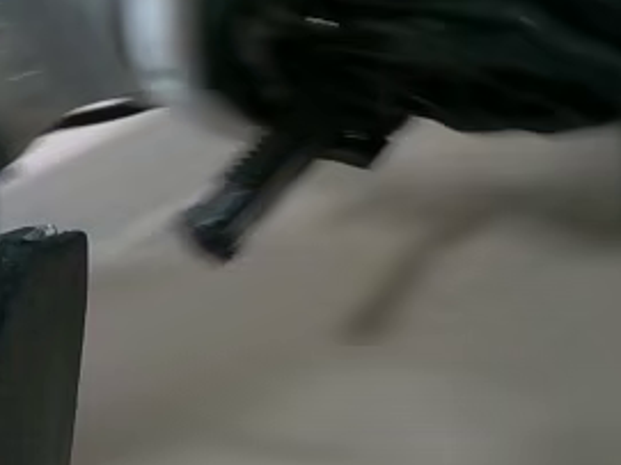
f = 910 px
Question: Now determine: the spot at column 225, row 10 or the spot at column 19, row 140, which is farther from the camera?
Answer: That would be the spot at column 19, row 140.

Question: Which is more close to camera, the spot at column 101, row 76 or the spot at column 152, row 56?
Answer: The spot at column 152, row 56.

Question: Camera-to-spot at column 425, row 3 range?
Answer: I'd say 200 mm.

